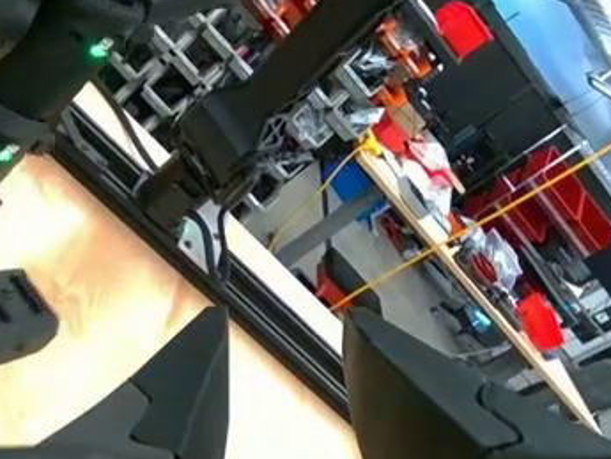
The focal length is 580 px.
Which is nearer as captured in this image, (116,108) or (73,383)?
(73,383)

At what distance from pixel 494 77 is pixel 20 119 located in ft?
15.572

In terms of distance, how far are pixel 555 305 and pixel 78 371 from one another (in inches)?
171.38

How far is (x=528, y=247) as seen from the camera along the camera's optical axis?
446.1 centimetres

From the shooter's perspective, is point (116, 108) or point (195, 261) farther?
point (116, 108)

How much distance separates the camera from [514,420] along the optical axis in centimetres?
6.6

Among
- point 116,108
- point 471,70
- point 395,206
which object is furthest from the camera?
point 471,70

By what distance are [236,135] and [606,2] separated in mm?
4690

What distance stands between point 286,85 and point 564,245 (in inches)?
182.27

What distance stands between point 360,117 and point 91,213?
1.685 metres

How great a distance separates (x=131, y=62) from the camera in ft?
6.566

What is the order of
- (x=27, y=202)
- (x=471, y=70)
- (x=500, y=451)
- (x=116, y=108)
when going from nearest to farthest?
(x=500, y=451) < (x=27, y=202) < (x=116, y=108) < (x=471, y=70)

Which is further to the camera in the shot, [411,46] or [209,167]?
[411,46]

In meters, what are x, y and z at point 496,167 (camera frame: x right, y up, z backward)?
(1.462, 0.482, -4.668)

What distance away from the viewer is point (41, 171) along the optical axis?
0.469 meters

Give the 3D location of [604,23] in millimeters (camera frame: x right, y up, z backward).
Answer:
(2213, 1540, -4583)

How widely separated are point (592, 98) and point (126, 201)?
5.028m

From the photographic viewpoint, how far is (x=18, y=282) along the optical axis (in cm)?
21.8

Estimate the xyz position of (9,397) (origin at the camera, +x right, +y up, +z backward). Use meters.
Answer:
(-0.178, -0.102, -0.321)

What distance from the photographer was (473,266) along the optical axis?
2.547 metres

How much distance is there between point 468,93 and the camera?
4610mm

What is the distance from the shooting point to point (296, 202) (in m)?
3.309

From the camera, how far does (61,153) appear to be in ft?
1.613
